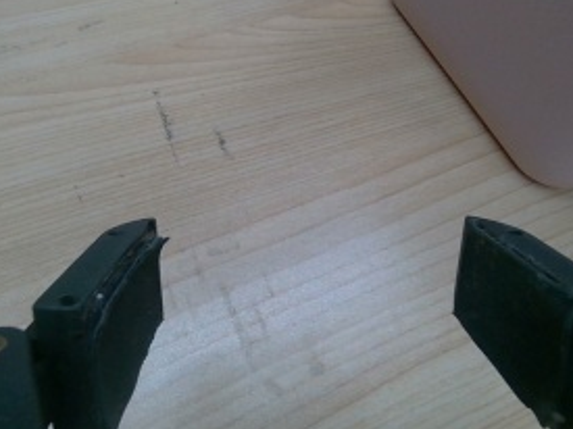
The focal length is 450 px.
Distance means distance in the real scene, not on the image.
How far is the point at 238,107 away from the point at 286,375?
0.12 metres

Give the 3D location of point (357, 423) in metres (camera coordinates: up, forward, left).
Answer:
(-0.070, 0.152, -0.024)

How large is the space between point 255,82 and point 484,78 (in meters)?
0.10

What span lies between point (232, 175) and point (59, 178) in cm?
7.2

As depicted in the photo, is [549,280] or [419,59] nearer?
[549,280]

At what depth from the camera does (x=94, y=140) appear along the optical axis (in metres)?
0.19

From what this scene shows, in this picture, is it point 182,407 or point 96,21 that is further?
point 96,21

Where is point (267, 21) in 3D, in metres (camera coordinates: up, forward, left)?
(0.100, 0.235, 0.010)

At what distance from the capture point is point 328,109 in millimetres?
212

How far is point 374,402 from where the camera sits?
0.510 ft

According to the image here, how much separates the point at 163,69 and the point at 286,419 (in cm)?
16.3

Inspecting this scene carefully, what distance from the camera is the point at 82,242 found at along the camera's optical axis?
17.2 cm

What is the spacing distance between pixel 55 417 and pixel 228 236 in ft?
0.37

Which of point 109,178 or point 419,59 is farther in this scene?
point 419,59

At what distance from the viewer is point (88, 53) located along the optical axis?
0.706 feet

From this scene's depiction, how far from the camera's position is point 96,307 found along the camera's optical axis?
7.0cm

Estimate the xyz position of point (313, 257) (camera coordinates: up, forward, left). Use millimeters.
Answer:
(-17, 178, -10)

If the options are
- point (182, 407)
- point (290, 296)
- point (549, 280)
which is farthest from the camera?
point (290, 296)

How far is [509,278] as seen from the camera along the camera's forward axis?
85 millimetres

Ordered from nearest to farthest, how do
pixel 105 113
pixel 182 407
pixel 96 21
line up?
pixel 182 407 → pixel 105 113 → pixel 96 21

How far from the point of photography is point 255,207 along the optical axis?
18.5cm

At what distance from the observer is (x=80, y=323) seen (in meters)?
0.07
